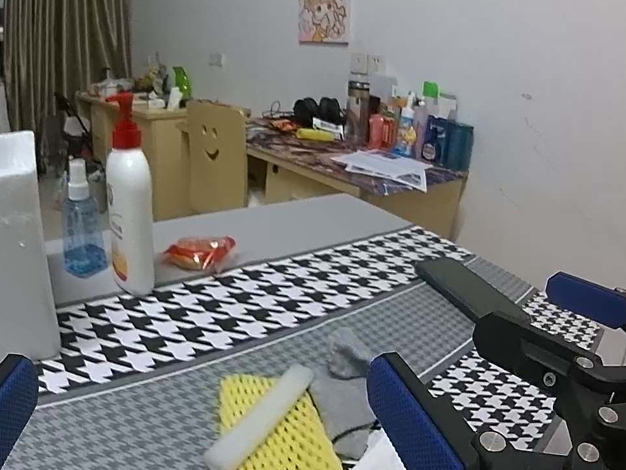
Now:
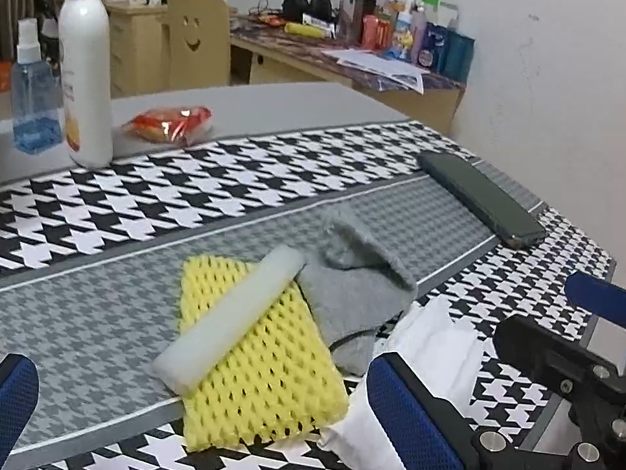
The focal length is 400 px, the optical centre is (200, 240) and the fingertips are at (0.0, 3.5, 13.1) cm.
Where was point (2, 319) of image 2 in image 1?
[78, 423]
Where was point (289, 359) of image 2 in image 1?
[302, 450]
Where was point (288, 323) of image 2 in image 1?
[301, 424]
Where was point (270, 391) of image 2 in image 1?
out of view
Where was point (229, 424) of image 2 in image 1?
out of view
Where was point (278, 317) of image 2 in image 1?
[294, 420]
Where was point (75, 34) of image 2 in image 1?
[123, 183]
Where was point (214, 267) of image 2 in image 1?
[244, 383]
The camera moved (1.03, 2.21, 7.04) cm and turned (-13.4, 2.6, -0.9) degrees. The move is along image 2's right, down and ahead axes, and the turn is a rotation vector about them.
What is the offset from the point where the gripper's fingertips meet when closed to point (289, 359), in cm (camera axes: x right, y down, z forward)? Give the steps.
Same point in image 1: (302, 450)
Lens distortion: too large to triangulate
Depth by eye ≈ 17.1 cm
Right of the camera ≈ 4.0 cm
Down from the camera ≈ 5.3 cm
Offset = (right, down, depth) − fingertips = (4.0, 5.3, 17.1) − (0.0, 3.5, 13.1) = (4.0, 1.8, 4.0) cm
Would the fingertips close on that exact spot? no
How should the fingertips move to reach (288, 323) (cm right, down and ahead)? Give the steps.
Same point in image 1: (301, 424)
Lens distortion: too large to triangulate
Depth by eye ≈ 19.2 cm
Right of the camera = (x − centre x) × depth ÷ focal length = (288 − 200) × 19.2 ÷ 400 = 4.2 cm
Down from the camera = (y − centre y) × depth ÷ focal length = (323 − 240) × 19.2 ÷ 400 = 4.0 cm
Offset = (right, down, depth) − fingertips = (4.2, 4.0, 19.2) − (0.0, 3.5, 13.1) = (4.2, 0.5, 6.1) cm
Would the fingertips close on that exact spot? no
